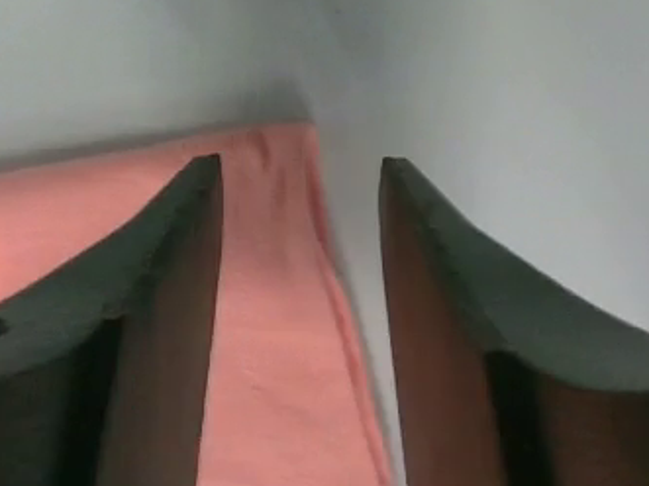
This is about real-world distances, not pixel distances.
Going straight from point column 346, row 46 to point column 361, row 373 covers 7.7 cm.
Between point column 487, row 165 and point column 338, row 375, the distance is 6.2 cm.
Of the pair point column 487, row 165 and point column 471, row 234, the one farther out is point column 487, row 165.
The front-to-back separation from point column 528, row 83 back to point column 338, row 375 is 3.1 cm.
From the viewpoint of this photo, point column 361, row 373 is 18.6 cm away.
